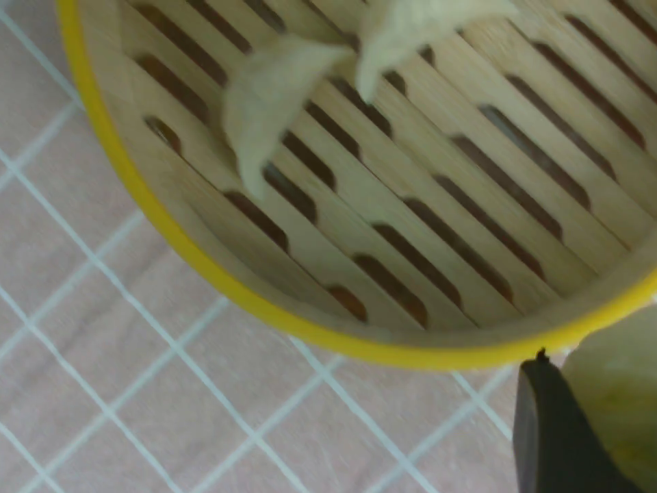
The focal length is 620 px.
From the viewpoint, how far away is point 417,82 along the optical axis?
0.725 feet

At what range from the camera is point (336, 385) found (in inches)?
9.91

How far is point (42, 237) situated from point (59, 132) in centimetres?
4.4

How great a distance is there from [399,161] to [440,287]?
48mm

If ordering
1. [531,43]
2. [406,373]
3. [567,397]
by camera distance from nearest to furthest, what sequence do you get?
[567,397] < [531,43] < [406,373]

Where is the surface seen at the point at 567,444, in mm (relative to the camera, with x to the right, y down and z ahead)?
(33, 27, 84)

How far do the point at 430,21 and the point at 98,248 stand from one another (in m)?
0.160

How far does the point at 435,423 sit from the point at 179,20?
0.595 feet

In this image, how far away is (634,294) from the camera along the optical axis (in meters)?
0.190

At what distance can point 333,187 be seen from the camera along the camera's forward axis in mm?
225

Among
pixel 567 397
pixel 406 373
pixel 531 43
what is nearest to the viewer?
pixel 567 397

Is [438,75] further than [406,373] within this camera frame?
No

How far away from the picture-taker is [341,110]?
225mm

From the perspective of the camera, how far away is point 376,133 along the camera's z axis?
0.732 feet

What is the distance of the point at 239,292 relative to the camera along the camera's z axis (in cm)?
19.4

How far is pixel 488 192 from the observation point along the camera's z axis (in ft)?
0.716

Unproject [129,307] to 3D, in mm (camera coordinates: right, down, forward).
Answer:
(-82, 25, 262)

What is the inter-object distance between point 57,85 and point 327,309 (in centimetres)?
14.8

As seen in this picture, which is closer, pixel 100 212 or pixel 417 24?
pixel 417 24

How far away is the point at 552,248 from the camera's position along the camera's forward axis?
21.6cm

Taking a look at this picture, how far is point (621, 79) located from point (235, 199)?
5.63 inches

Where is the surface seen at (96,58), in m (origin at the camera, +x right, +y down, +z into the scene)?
(-0.072, -0.058, 0.200)

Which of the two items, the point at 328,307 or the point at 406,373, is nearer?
the point at 328,307
